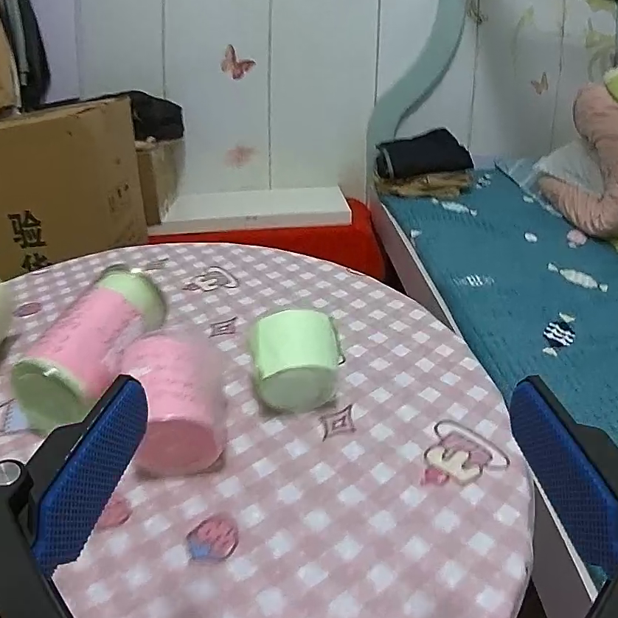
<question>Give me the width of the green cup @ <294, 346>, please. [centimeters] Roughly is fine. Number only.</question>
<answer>5</answer>
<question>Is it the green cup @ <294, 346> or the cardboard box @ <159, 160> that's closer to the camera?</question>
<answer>green cup</answer>
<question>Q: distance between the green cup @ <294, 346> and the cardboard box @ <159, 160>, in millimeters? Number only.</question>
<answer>1307</answer>
